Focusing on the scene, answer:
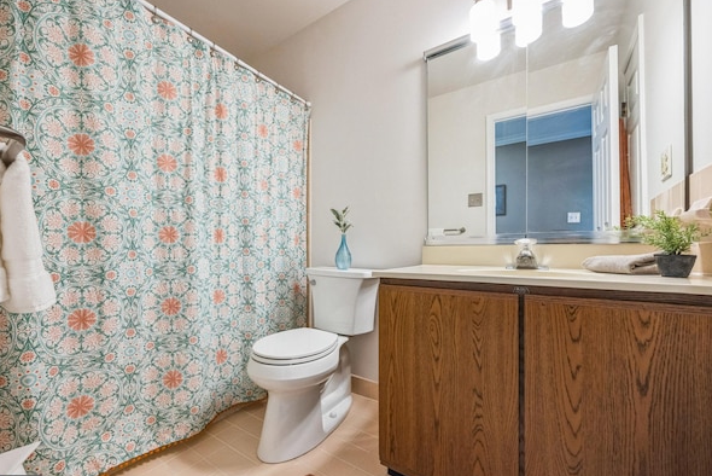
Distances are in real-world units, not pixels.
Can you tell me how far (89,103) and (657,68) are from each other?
6.80ft

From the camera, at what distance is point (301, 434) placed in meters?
1.30

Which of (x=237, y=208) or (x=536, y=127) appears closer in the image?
(x=536, y=127)

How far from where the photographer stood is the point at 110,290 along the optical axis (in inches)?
44.1

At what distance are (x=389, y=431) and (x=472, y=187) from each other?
3.80 feet

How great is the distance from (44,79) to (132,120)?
0.86ft

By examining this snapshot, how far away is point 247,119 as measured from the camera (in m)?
1.68

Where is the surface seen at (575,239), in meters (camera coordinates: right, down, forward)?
(0.90, 0.01, 1.28)

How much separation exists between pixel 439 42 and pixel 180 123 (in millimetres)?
1364

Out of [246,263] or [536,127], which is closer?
[536,127]

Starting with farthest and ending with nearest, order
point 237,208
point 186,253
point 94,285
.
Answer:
point 237,208 > point 186,253 > point 94,285

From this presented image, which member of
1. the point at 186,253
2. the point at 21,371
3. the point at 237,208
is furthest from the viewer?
the point at 237,208

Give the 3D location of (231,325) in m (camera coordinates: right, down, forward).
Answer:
(-0.67, 0.47, 1.57)

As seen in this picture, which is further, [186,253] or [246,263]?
[246,263]

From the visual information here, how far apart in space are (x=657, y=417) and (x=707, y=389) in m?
0.12

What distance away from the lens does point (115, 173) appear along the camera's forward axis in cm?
115

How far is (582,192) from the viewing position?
1.26m

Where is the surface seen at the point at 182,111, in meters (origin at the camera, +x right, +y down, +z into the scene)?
(-0.81, -0.59, 1.39)

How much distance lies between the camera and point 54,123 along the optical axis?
1.01 metres

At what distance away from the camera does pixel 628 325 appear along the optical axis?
75 centimetres

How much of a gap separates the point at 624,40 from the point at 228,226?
189cm

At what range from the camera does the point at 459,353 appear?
3.19ft

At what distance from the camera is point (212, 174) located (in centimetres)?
151
